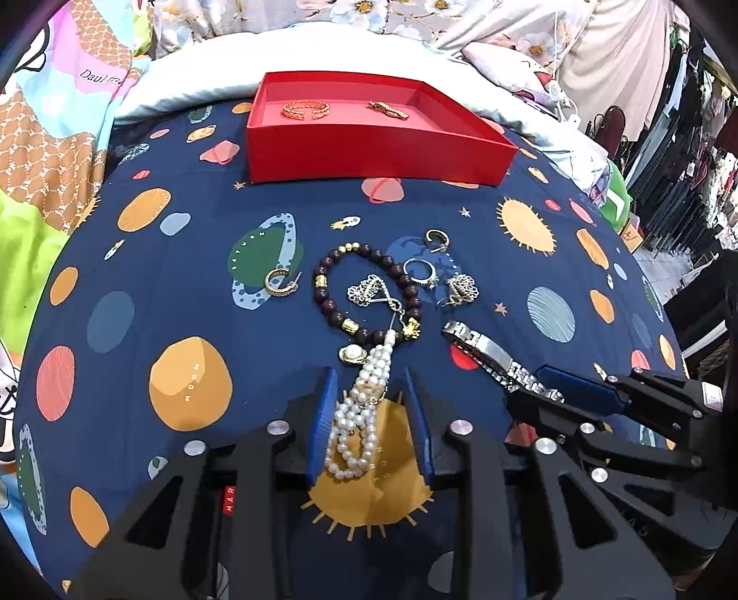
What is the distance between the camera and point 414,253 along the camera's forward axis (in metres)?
0.184

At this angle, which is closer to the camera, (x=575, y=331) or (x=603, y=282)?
(x=575, y=331)

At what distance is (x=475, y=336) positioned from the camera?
5.78 inches

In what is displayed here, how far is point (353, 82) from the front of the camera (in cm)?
32.4

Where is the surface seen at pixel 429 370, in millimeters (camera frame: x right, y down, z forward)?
(31, 36, 139)

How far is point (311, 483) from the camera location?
0.065m

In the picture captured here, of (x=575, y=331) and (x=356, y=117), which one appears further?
(x=356, y=117)

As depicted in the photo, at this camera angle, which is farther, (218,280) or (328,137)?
(328,137)

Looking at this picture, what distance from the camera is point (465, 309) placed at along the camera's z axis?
6.49 inches

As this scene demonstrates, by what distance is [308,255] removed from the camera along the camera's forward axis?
167 mm

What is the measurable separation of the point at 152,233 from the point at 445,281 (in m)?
0.207

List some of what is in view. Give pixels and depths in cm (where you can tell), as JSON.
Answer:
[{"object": "pearl bracelet", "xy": [365, 411]}, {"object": "gold hoop", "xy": [280, 282]}, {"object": "dark bead bracelet", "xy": [365, 291]}, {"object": "red tray", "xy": [369, 153], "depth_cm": 20.0}, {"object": "gold bangle", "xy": [305, 110]}]

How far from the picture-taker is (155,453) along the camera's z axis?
88 mm

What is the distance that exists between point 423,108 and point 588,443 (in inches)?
17.70

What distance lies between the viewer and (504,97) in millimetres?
575

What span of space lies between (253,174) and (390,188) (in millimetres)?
111

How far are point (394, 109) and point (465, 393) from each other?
365 mm

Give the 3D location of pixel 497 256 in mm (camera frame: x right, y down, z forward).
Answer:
(98, -34, 199)
